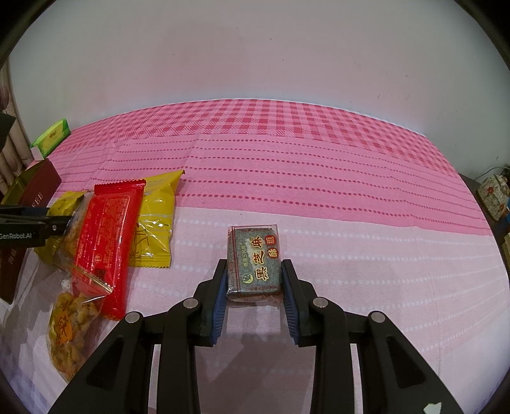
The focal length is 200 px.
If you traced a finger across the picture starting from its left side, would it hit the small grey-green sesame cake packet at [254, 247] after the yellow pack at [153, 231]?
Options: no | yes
yes
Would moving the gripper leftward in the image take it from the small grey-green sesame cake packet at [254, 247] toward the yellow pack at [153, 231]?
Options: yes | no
yes
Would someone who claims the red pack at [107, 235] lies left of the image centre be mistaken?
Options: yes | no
no
